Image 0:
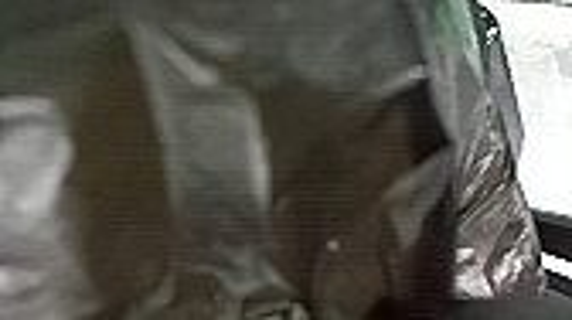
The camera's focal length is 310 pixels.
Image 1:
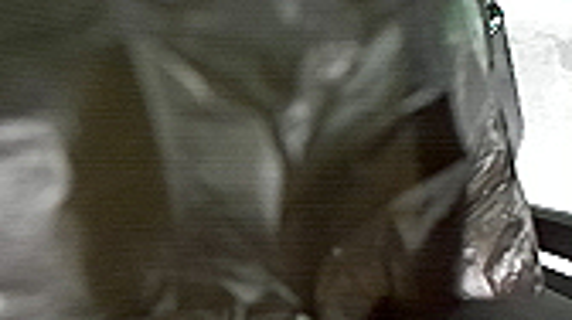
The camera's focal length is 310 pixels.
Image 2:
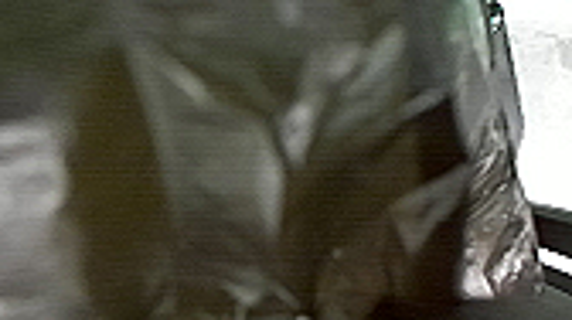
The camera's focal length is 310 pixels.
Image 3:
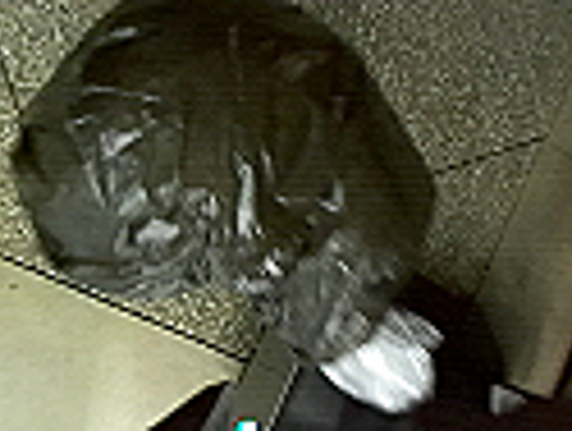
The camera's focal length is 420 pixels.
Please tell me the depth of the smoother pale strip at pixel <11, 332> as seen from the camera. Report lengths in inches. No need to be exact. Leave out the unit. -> 30
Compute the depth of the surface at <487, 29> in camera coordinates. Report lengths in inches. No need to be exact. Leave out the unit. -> 38
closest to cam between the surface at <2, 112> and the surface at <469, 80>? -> surface at <2, 112>
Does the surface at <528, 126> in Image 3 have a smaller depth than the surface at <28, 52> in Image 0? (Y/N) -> N
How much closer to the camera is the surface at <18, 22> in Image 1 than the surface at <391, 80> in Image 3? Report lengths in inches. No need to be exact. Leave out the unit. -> 32
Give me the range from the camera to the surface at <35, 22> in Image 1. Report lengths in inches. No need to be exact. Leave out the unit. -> 4
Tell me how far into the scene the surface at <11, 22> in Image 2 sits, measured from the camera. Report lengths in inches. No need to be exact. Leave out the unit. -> 3
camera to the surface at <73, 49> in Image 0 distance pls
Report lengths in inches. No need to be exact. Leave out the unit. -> 3
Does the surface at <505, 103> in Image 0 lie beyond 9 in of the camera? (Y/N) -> Y
